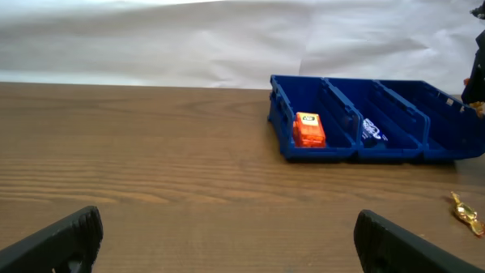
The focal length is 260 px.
Is the gold candy located at (x=465, y=212) to your left, gripper-wise? Answer: No.
Suppose you drive the end effector forward by 30 centimetres. Would you still come up short of the gold candy located at (x=465, y=212)? Answer: No.
